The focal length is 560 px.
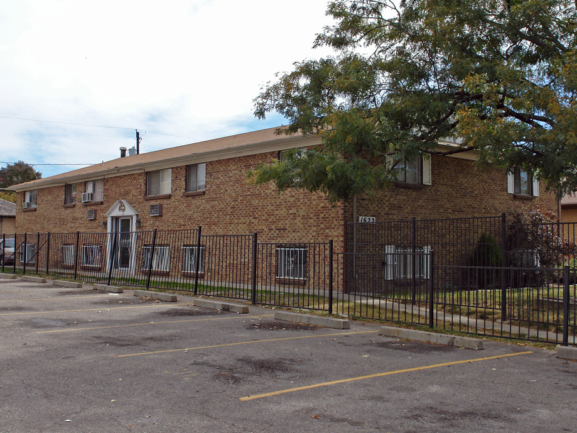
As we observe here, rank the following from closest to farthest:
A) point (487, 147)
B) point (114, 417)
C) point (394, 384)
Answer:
point (114, 417)
point (394, 384)
point (487, 147)

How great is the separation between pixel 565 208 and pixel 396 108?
20847 millimetres

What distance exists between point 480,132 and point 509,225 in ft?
6.98

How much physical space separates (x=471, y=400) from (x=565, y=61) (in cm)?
856

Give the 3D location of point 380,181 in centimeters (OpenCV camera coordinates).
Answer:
(232, -88, 1412)

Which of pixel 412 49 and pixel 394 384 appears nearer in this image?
pixel 394 384

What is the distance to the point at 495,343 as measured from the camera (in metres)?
9.32

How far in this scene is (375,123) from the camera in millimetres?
13361

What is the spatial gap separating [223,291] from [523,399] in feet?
37.3

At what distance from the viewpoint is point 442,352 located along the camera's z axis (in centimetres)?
844

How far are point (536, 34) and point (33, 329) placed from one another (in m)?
12.2

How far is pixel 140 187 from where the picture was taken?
24.2 meters

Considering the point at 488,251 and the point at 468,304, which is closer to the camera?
the point at 468,304

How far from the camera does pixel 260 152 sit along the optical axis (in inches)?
743

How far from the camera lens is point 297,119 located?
1538 centimetres

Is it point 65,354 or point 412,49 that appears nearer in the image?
point 65,354

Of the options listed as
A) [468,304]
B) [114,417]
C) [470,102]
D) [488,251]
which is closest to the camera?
[114,417]

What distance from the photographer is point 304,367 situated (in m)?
7.14

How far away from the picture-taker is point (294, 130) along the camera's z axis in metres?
16.2

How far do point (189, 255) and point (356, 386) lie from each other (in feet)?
48.0

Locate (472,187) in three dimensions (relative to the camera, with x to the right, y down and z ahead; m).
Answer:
(6.69, -1.05, 20.25)

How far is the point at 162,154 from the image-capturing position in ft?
85.8

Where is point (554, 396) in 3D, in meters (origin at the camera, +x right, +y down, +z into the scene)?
(2.83, 1.92, 5.94)
